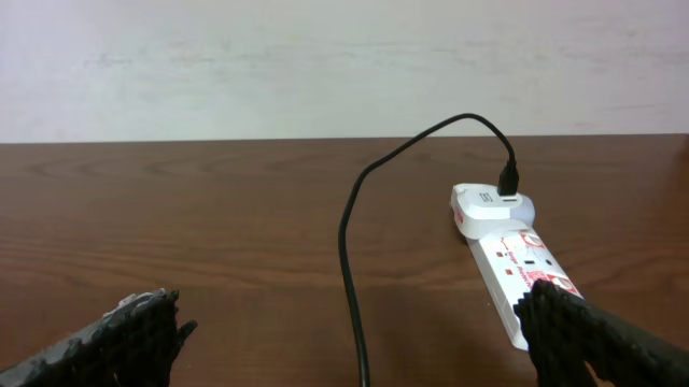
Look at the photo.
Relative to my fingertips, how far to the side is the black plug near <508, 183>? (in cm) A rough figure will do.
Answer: About 16 centimeters to the right, I think.
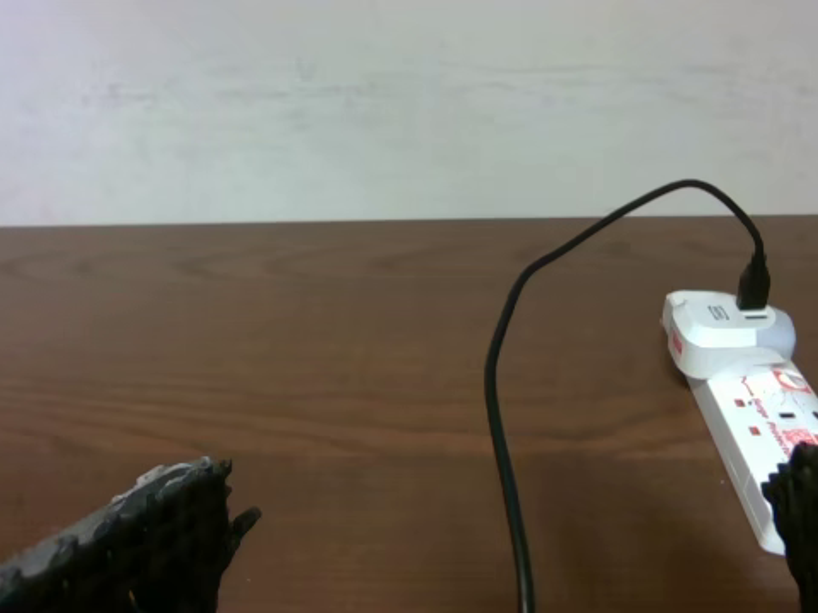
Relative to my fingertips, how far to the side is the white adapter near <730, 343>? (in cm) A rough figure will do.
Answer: About 14 centimeters to the right, I think.
